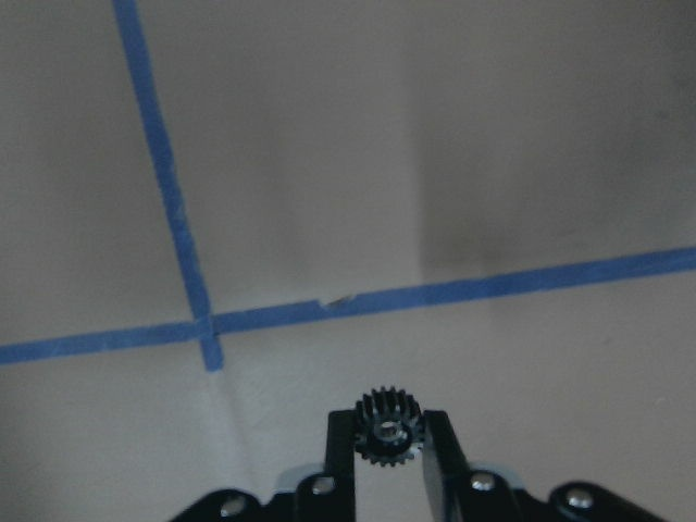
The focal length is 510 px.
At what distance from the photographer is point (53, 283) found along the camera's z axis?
0.780 feet

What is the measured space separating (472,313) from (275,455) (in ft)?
0.38

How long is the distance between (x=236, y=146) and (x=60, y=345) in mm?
132

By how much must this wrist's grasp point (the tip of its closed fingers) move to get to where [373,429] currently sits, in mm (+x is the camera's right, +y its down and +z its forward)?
(-5, -10, -18)

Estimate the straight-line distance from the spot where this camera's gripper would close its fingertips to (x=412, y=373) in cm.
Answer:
7.0

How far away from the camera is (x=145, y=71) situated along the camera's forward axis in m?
0.21

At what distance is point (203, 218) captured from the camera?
0.22 m

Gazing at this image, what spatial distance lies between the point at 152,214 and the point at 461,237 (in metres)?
0.14

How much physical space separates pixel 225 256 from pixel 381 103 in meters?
0.09

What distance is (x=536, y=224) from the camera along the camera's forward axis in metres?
0.21

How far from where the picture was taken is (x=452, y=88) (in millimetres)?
199

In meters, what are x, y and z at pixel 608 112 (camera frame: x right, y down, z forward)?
(0.100, -0.057, 0.195)

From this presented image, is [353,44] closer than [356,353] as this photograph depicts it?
Yes

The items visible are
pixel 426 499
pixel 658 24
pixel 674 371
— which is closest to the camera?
pixel 426 499

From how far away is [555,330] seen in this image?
0.22 meters

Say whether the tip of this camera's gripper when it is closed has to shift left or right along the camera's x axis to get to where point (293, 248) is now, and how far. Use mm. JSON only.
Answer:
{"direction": "left", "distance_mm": 37}

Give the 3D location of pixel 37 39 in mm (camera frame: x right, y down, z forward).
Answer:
(-133, -94, 213)

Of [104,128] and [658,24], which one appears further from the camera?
[104,128]

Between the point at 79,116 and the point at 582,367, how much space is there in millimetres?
243

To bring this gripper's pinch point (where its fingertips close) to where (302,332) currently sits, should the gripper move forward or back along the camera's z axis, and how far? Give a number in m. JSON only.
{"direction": "forward", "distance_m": 0.069}

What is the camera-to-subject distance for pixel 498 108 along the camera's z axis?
199 millimetres

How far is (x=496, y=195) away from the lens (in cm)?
20.7

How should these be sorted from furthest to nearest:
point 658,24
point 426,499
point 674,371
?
point 674,371 → point 658,24 → point 426,499

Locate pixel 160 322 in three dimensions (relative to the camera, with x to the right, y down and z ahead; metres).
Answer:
(-0.088, 0.029, 0.236)

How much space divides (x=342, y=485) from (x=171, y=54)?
0.592 feet

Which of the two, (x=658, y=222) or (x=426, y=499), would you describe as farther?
(x=658, y=222)

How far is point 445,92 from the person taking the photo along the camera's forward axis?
0.20 m
